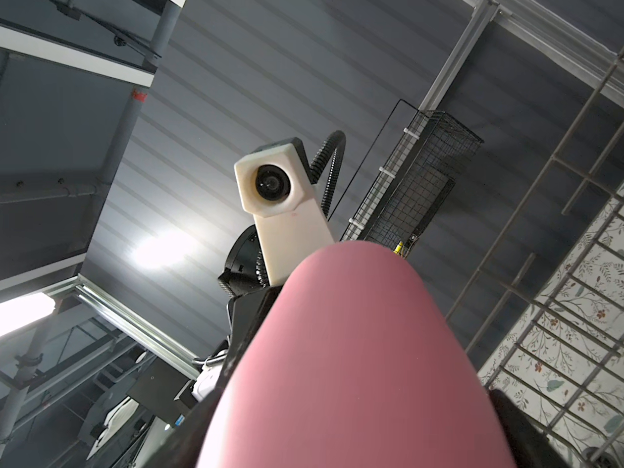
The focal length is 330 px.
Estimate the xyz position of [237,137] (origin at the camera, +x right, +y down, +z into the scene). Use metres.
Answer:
(-0.162, -0.207, 0.776)

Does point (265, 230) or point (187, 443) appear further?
point (265, 230)

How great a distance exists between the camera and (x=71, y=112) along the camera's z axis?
2.54 meters

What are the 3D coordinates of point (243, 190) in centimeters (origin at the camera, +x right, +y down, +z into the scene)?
(-3.6, -2.3, 18.6)

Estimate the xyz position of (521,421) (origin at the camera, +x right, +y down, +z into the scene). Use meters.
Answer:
(0.055, 0.046, 0.083)

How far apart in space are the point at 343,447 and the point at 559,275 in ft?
2.22

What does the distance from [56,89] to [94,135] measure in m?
0.33

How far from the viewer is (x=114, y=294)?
3.121ft

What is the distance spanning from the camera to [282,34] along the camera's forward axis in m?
0.70

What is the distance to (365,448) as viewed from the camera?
6.3 cm

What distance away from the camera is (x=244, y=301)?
0.629ft

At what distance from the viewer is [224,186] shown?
809 mm

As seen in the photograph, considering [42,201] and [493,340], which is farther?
[42,201]

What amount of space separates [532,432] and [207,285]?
0.85 m

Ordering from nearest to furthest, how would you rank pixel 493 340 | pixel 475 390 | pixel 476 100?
pixel 475 390 → pixel 476 100 → pixel 493 340

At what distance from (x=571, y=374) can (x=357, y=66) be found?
63.3 cm

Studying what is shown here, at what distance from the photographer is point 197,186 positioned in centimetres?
82.6

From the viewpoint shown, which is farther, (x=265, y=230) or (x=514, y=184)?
(x=514, y=184)

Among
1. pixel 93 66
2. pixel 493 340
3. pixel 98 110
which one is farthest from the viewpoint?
pixel 98 110

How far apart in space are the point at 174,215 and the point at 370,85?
0.54m

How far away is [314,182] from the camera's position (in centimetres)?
21.4

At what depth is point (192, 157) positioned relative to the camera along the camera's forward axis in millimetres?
815

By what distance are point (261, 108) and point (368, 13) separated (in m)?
0.29
